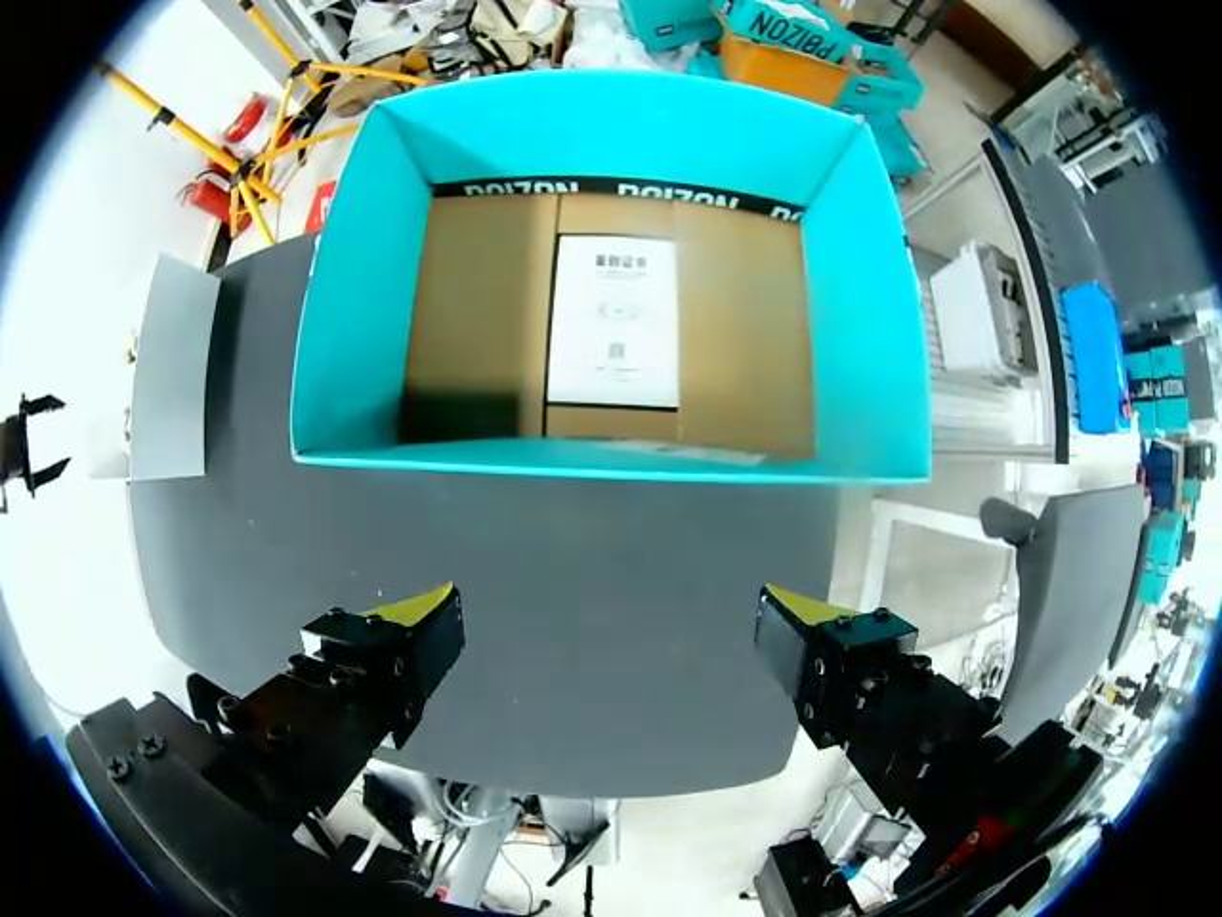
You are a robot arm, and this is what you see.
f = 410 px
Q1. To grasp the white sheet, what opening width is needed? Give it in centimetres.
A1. 11.1 centimetres

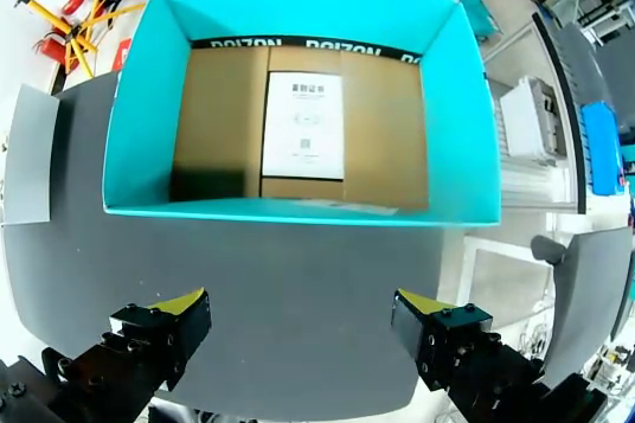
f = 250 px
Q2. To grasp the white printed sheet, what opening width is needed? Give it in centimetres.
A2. 11.1 centimetres

